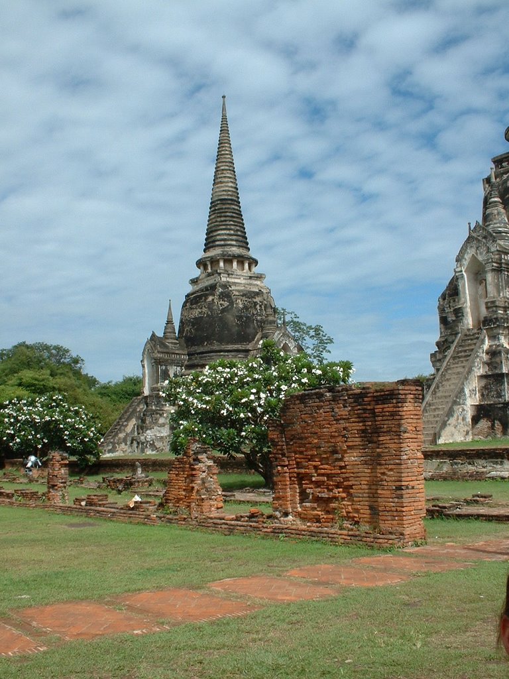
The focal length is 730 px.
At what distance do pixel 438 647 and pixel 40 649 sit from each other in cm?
268

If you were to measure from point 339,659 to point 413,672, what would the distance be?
0.49 m

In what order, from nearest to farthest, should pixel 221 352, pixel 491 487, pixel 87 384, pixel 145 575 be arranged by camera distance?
pixel 145 575, pixel 491 487, pixel 221 352, pixel 87 384

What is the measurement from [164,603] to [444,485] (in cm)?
1262

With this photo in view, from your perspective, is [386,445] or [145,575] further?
[386,445]

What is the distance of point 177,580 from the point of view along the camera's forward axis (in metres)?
7.29

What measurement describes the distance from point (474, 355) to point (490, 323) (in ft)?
4.23

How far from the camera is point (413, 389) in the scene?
9352 mm

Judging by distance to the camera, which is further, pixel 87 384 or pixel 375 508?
pixel 87 384

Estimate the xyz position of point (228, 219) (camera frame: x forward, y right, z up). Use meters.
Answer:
(37.94, -1.37, 6.28)

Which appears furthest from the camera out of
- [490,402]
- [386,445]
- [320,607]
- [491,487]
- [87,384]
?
[87,384]

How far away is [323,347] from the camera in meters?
48.4

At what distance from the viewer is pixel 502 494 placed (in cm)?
1483

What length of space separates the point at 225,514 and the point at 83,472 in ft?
64.3

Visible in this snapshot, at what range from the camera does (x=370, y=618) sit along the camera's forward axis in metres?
5.48

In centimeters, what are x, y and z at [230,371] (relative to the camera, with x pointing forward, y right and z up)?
(1955, -65, -86)

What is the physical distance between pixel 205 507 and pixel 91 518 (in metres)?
2.63

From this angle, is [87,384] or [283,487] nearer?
[283,487]

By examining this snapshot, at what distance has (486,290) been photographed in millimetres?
25906

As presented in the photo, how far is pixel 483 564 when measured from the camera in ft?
24.8

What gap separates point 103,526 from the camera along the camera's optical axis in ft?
40.6

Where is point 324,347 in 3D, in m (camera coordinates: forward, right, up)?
(48.38, 4.65, -0.55)

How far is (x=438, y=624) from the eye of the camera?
5.28 m
